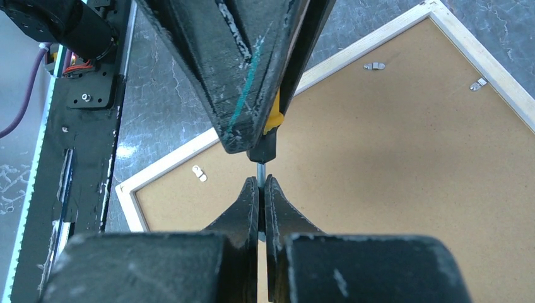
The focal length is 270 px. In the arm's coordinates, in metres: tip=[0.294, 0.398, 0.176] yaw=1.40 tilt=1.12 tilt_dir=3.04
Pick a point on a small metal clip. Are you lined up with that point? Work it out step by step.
Small metal clip: pixel (480, 83)
Spot straight below the gripper: (286, 198)
Gap right in the picture ≈ 0.206 m
Gap up in the picture ≈ 0.115 m
Picture right, in the arm's axes = (cos(yaw), sin(yaw)) = (cos(1.40), sin(1.40)) = (0.170, 0.985)
Picture up, in the arm's axes = (-sin(yaw), cos(yaw)) = (-0.985, 0.170)
Move = gap right · picture right + gap up · picture up = 0.206 · (0.170, 0.985) + 0.115 · (-0.985, 0.170) = (-0.078, 0.222) m
Goal = tip + move = (0.294, 0.398) + (-0.078, 0.222) = (0.216, 0.620) m
Distance to move = √((-0.078)² + 0.222²) = 0.235 m
Lined up (within 0.02 m)? 0.235 ≥ 0.02, so no
